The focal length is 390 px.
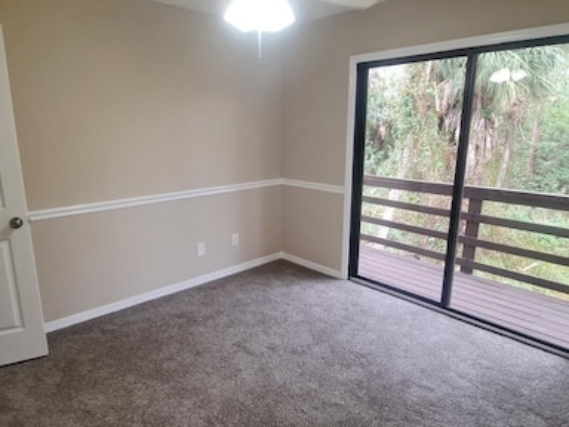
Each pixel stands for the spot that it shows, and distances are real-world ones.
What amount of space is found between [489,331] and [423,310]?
479 millimetres

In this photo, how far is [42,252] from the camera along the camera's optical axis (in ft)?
8.44

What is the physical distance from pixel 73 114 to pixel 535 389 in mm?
3297

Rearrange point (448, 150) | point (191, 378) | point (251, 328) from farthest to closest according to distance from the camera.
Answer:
point (448, 150) > point (251, 328) > point (191, 378)

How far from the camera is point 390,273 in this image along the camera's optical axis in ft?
13.1

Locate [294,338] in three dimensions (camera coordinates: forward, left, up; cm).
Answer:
(271, -6, -87)

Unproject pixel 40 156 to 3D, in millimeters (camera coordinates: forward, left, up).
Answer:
(2455, 1596, 373)

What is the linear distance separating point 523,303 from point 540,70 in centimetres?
187

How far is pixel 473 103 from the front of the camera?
9.15 feet

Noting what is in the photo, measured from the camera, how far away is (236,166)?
364 centimetres

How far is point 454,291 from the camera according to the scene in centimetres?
353

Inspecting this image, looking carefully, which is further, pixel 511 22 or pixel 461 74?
pixel 461 74

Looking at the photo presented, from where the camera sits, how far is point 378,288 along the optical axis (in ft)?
11.6

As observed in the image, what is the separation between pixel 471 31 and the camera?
262 cm

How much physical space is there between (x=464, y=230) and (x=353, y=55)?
1.83 m

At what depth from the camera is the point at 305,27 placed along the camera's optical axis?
11.5ft

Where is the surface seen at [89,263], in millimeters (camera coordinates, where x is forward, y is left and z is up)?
(2808, 1452, -368)

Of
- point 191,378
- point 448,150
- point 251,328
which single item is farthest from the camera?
point 448,150

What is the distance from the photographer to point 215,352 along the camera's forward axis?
8.27 feet

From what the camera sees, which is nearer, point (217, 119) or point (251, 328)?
point (251, 328)

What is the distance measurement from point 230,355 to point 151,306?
981 millimetres

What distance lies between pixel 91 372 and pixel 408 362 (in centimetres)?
194

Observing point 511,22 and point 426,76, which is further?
point 426,76
